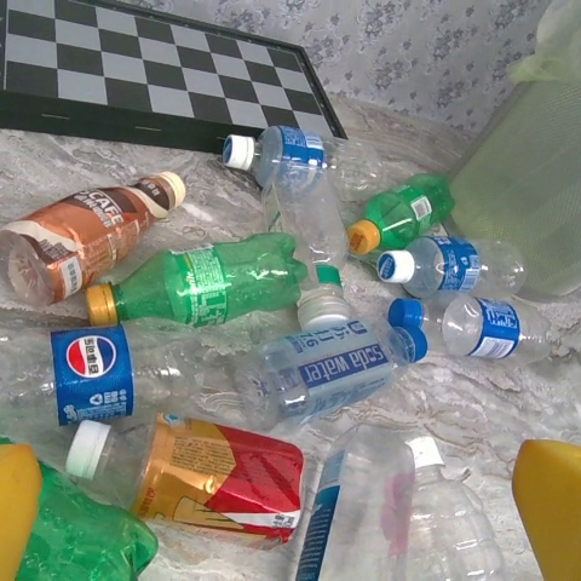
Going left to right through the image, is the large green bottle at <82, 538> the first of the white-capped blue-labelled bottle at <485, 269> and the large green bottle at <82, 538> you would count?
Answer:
yes
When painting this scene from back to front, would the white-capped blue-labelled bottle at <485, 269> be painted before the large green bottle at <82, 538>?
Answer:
yes
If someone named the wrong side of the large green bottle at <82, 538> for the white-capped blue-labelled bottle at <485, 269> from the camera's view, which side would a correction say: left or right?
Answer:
right
